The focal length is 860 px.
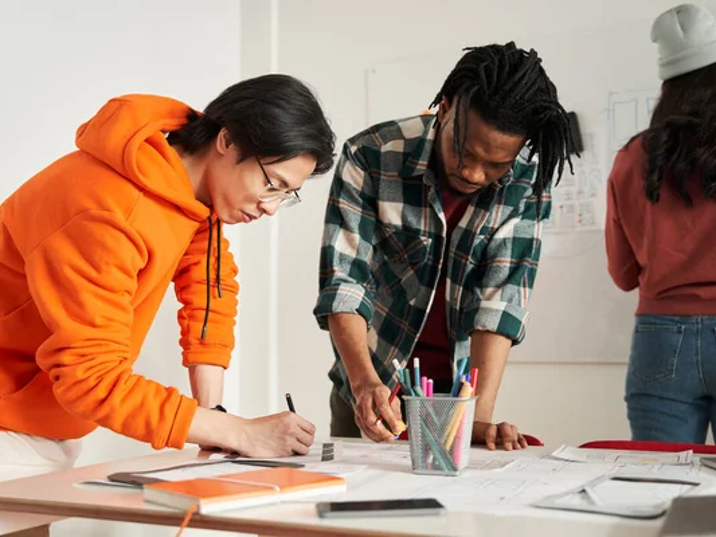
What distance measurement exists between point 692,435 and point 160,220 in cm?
124

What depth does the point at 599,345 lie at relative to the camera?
2797 millimetres

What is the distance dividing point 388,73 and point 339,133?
0.97 ft

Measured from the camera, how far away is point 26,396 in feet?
4.29

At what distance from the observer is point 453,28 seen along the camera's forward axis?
3.14 m

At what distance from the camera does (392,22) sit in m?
3.26

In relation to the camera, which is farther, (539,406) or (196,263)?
(539,406)

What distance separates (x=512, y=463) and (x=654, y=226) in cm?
94

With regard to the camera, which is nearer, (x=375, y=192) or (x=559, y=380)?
(x=375, y=192)

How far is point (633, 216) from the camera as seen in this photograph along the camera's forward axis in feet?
6.59

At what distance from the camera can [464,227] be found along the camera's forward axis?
168cm

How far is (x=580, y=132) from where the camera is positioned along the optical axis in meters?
2.89

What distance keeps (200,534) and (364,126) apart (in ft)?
7.09

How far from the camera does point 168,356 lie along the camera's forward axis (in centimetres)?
258

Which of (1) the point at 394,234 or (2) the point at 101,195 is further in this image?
(1) the point at 394,234

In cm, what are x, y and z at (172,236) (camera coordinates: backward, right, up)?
(-130, -28, 5)

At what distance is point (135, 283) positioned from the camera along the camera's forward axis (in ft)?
3.99

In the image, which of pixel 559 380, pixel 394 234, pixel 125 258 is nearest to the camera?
pixel 125 258

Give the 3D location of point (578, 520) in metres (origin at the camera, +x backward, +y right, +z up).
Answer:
(-0.82, 0.21, -0.24)

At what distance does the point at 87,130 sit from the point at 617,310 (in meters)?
1.96

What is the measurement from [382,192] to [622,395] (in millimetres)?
1453

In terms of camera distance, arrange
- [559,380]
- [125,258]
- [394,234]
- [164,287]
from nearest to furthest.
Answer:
[125,258] < [164,287] < [394,234] < [559,380]

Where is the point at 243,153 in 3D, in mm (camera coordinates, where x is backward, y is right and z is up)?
(-1335, -176, 177)
